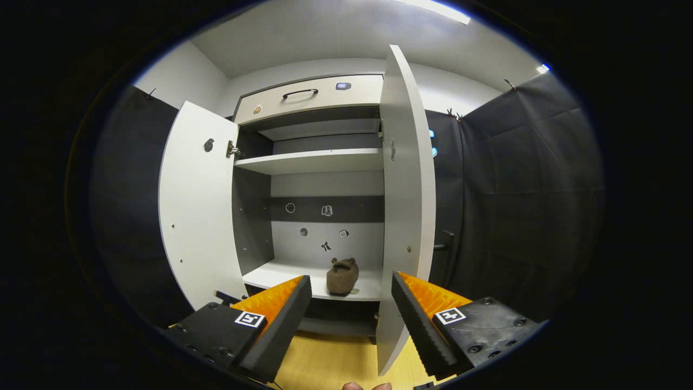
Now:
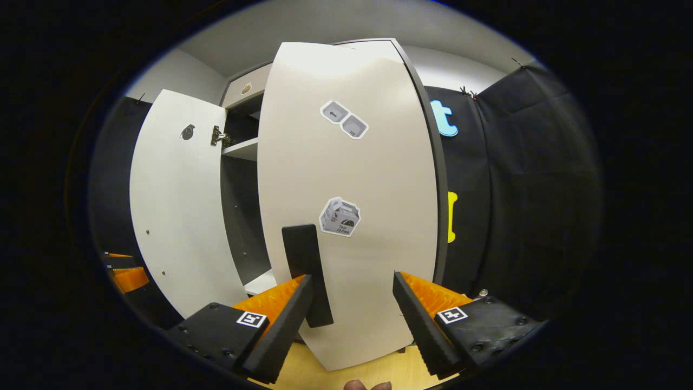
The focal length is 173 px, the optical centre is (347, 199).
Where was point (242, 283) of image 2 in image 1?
[241, 273]
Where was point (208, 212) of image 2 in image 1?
[220, 213]
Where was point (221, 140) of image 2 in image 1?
[233, 153]
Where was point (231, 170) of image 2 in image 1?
[239, 179]
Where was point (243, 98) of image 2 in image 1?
[255, 119]
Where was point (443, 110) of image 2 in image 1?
[429, 133]
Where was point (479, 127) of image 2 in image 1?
[459, 148]
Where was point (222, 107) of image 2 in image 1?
[235, 123]
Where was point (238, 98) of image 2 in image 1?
[250, 118]
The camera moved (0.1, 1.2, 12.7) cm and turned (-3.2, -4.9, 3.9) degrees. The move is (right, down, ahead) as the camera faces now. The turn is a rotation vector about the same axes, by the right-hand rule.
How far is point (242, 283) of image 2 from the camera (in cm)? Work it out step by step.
In image 1: (241, 273)
Lens distortion: too large to triangulate
Depth by eye: about 38.7 cm
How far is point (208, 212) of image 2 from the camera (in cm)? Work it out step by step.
In image 1: (220, 213)
Lens distortion: too large to triangulate
Depth by eye: about 31.5 cm
